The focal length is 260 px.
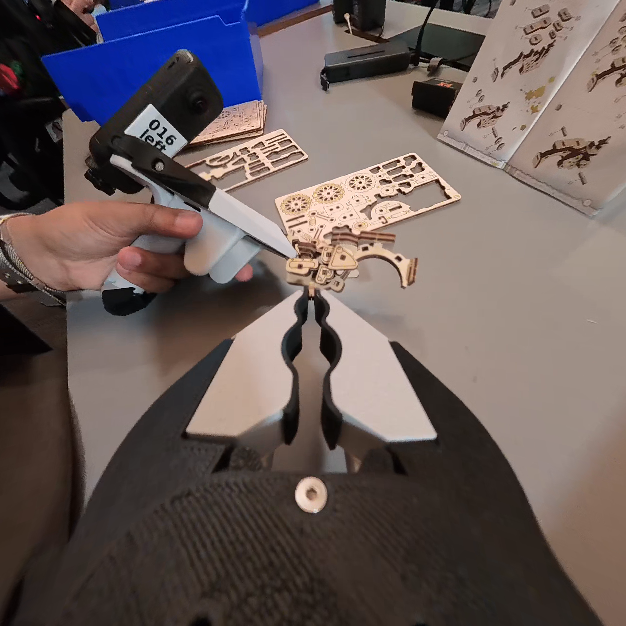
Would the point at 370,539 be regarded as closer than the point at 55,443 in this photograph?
Yes

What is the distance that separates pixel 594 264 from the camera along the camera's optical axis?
0.20m

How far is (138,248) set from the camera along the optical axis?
187 mm

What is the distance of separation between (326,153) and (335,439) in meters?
0.34

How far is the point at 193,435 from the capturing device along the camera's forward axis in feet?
0.21

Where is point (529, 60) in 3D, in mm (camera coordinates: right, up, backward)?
(185, 217, -225)

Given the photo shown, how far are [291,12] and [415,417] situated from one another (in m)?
0.97

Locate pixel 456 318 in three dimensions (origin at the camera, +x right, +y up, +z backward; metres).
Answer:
(0.104, -0.004, -0.191)

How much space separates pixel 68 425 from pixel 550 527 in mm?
295

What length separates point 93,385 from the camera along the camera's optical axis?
0.20 meters

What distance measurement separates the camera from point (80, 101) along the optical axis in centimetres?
38.6

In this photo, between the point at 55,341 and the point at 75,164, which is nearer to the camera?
the point at 55,341

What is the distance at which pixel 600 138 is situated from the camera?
201 mm

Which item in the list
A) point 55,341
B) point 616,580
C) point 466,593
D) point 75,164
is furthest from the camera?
point 75,164

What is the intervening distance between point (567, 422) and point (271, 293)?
211 millimetres

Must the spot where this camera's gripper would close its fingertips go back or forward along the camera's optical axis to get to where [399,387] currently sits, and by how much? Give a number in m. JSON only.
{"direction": "back", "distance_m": 0.076}

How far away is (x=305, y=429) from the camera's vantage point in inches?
6.56

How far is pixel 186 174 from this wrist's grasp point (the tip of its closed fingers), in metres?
0.11

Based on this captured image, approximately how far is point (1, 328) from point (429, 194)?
0.43m

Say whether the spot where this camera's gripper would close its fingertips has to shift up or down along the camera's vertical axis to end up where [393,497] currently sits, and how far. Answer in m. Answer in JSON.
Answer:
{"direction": "down", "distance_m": 0.049}

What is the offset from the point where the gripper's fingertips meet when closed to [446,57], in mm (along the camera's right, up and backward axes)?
(206, 382, -254)

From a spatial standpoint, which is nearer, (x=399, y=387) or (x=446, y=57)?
(x=399, y=387)

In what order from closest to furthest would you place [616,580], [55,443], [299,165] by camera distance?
[616,580] → [55,443] → [299,165]

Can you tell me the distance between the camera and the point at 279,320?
0.344ft

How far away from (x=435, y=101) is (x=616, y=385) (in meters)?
0.35

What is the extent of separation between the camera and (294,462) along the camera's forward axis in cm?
15.8

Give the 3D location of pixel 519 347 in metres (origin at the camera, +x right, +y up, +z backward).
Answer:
(0.137, -0.023, -0.174)
